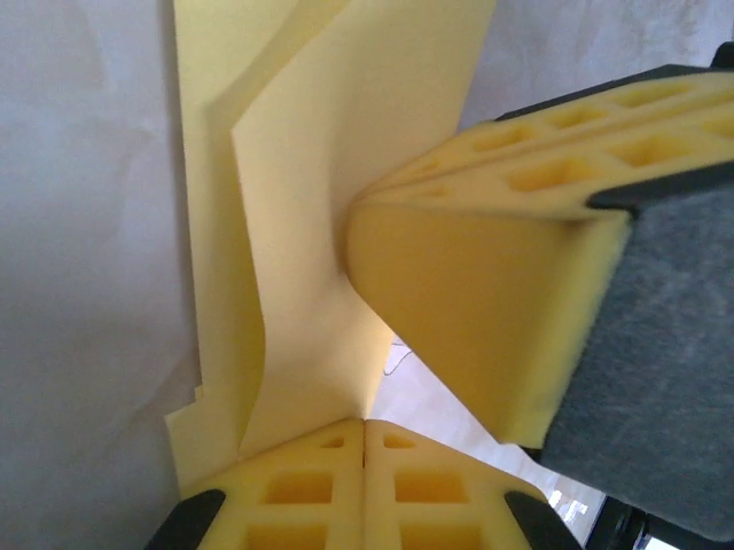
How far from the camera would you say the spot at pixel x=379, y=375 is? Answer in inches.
3.8
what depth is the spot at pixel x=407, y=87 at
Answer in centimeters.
8.1
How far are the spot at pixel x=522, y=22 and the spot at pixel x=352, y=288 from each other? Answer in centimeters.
9.4
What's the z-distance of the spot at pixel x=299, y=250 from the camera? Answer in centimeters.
7.2
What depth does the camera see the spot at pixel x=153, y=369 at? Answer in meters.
0.064
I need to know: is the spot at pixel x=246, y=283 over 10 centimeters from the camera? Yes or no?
no
